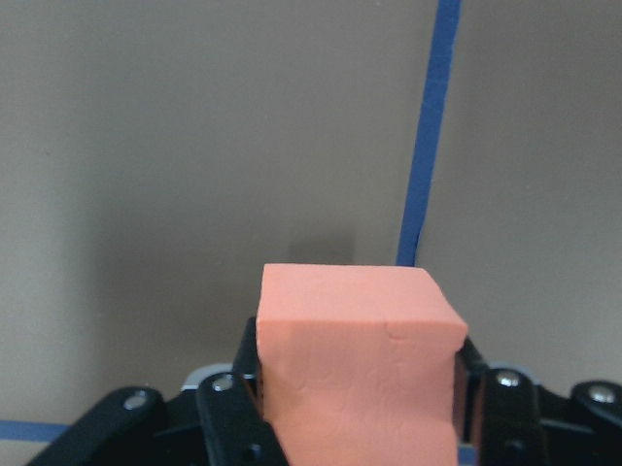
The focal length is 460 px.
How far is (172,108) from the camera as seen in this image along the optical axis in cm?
18.1

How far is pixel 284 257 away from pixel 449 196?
0.08m

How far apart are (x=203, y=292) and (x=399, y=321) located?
0.10 meters

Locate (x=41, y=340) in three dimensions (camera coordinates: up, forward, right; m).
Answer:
(-0.047, 0.195, -0.120)

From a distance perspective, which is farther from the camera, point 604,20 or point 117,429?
point 604,20

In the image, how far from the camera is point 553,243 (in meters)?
0.20

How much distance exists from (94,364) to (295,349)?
0.391 ft

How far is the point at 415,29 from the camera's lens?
18.2 centimetres

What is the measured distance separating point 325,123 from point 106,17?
0.305 ft

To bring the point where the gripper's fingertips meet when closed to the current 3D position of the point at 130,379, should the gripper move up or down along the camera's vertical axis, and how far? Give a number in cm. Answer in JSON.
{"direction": "down", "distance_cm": 2.7}

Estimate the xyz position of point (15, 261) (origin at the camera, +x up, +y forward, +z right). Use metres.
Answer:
(-0.013, 0.189, -0.127)

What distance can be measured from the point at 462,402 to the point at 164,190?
136mm

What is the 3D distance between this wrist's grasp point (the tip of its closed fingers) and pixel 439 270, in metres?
0.06

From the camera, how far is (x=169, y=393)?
0.668 feet

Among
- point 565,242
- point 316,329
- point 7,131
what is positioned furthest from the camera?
point 565,242

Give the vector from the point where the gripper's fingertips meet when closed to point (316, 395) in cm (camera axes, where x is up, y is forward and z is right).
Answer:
(-0.8, -2.9, -1.2)

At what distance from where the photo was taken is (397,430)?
0.433ft

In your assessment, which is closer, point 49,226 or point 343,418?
point 343,418

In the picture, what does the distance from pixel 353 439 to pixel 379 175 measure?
10.5cm

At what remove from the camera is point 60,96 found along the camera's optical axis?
178mm

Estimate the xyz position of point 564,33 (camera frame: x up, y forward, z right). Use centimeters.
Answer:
(8.2, 18.6, 10.1)

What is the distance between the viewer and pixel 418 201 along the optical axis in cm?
19.5

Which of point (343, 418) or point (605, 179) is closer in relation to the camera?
point (343, 418)

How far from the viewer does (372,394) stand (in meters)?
0.13

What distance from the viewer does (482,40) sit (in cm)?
18.4

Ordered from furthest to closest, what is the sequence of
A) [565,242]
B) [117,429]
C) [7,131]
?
[565,242] > [7,131] > [117,429]

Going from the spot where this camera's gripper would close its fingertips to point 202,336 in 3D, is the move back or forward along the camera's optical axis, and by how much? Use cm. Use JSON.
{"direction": "forward", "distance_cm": 4.1}
